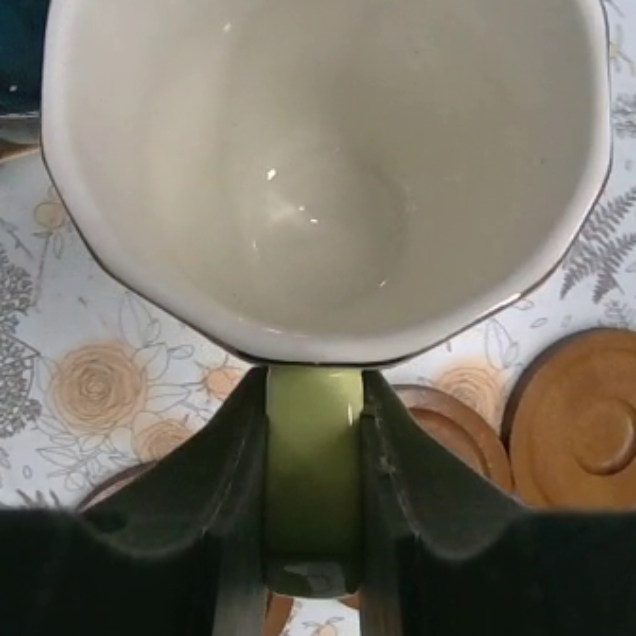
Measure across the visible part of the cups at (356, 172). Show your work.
Real size ≈ 7.7 cm
Opposite edges: (139, 293), (605, 35)
Apparent size = sqrt((605 - 139)^2 + (293 - 35)^2) = 533 px
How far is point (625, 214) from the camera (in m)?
0.373
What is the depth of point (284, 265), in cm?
15.6
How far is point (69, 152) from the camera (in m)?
0.102
